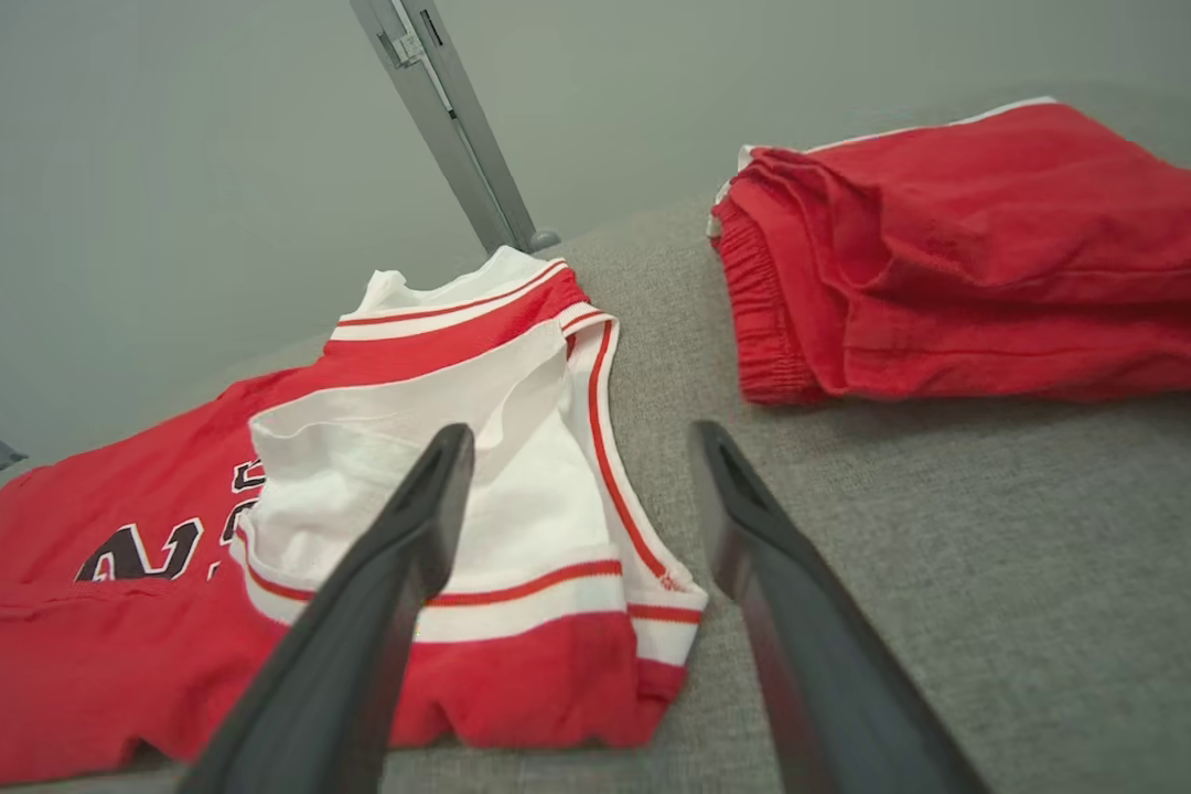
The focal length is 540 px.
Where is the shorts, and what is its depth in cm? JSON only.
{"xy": [979, 254], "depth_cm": 13.0}
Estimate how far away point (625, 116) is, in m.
0.591
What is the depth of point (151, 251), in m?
0.676
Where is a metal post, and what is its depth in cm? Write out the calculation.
Position in the image: (440, 109)
Opposite edges: (422, 138), (480, 106)
Size in pixels = sqrt((480 - 422)^2 + (138 - 106)^2) = 66 px
Real size: about 7.3 cm
Distance = focal length * real size / size in pixels = 540 * 7.3 / 66 = 59.7 cm
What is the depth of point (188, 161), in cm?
60.8
